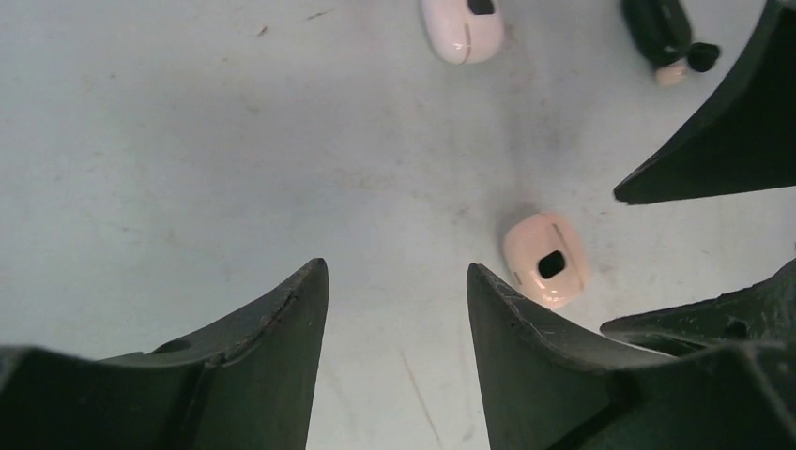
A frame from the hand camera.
A card covers exactly one half of the image, left or right. Which half must it be if the pale nub is hidden? Answer: right
If this photo were rotated a quarter turn clockwise, which part would the pale nub end up in, top or bottom? Answer: bottom
